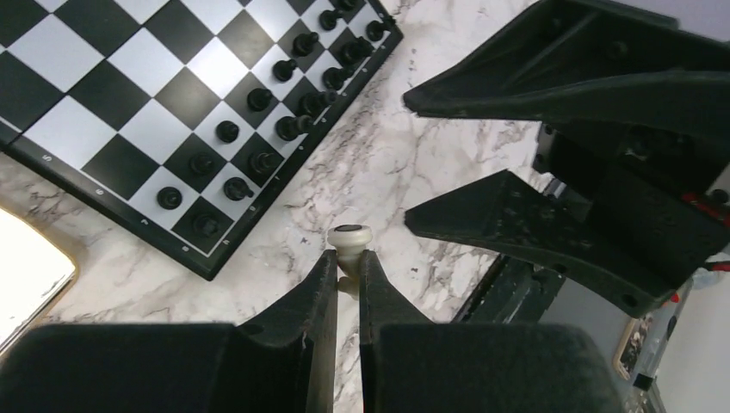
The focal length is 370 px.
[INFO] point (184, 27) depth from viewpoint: 25.3cm
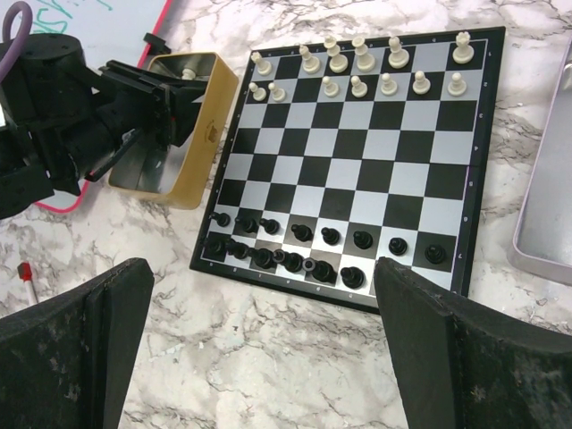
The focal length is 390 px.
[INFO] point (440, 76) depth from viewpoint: 37.7cm
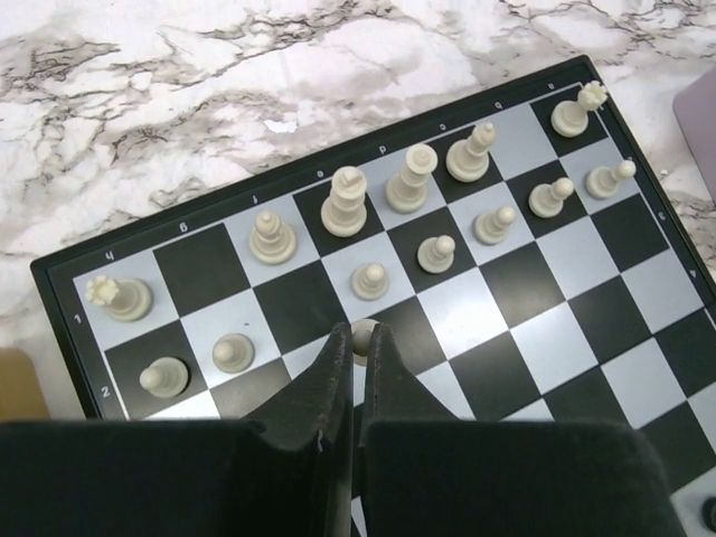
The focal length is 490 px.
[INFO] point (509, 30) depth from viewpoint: 26.6cm
